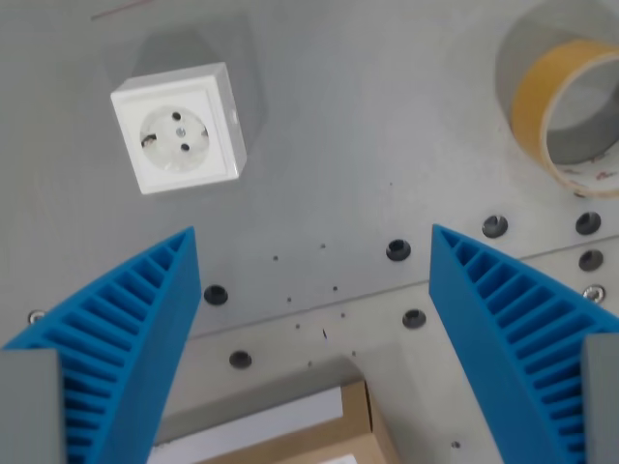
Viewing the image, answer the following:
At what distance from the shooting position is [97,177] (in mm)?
400

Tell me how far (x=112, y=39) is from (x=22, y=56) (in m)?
0.058

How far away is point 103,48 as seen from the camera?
366 millimetres

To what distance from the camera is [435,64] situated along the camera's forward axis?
373mm

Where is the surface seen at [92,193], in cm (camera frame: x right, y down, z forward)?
(-15.2, -3.1, 40.5)

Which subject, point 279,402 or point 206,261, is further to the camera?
point 279,402

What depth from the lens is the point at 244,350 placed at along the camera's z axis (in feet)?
1.511

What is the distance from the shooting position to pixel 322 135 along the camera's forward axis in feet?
1.284

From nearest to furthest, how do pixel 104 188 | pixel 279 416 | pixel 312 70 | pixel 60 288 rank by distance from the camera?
pixel 312 70 → pixel 104 188 → pixel 60 288 → pixel 279 416

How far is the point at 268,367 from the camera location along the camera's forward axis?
46.8 cm

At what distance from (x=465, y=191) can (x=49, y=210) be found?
0.289 metres

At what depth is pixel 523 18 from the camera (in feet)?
1.191

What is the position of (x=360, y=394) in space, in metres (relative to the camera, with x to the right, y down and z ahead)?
(0.037, 0.121, 0.452)

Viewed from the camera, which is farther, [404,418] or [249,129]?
[404,418]

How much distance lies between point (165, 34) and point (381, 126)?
14.8cm

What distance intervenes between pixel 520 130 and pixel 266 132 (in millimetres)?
165

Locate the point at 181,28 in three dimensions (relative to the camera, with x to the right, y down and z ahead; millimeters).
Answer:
(-81, -129, 363)

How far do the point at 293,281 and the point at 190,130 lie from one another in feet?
0.465

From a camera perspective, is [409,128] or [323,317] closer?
[409,128]

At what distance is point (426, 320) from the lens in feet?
1.483

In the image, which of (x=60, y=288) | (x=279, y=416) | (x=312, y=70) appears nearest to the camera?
(x=312, y=70)

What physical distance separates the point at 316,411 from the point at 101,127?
0.259 m

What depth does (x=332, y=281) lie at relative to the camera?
17.20 inches
